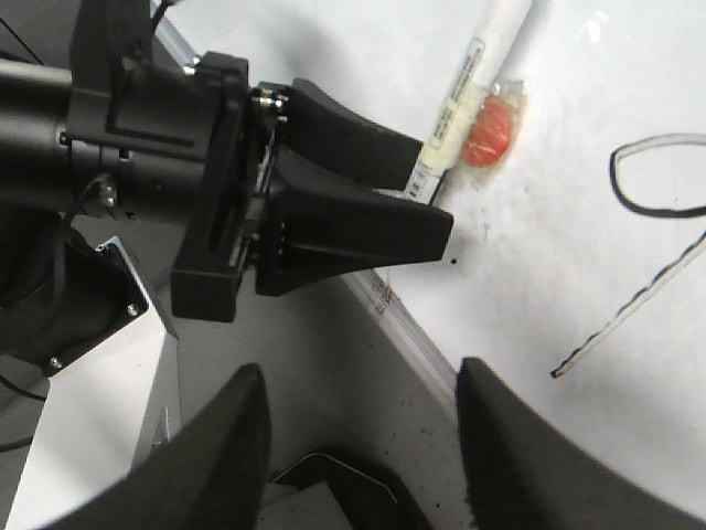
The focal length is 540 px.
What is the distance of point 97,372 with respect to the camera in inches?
17.17

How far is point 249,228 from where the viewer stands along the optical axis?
7.11 inches

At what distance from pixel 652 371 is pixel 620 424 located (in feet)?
0.089

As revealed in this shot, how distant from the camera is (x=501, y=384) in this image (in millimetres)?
98

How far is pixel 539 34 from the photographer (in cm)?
21.2

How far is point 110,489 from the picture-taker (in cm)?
7.2

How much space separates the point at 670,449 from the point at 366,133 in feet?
0.568

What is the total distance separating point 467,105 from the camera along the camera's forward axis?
8.53 inches

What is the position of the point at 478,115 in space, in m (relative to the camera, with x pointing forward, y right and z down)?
(0.221, 0.049, -0.056)

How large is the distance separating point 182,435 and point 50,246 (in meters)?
0.328

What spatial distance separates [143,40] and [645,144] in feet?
0.597

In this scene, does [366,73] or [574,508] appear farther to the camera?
[366,73]

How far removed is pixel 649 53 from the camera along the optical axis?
0.607 ft

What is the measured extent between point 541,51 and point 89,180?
0.579 feet

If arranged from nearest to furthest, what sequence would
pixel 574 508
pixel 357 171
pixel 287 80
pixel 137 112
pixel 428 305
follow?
pixel 574 508
pixel 137 112
pixel 357 171
pixel 428 305
pixel 287 80

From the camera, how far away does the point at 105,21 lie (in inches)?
6.65

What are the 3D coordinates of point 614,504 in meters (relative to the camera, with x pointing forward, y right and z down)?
(0.063, 0.030, 0.029)

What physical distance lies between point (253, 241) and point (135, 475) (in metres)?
0.117

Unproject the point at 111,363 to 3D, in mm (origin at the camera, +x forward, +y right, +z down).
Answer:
(436, -197, 88)

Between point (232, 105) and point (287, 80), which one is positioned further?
point (287, 80)

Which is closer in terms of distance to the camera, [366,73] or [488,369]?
[488,369]

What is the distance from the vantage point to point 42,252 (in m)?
0.355

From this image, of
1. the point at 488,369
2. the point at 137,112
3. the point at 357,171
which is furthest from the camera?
the point at 357,171
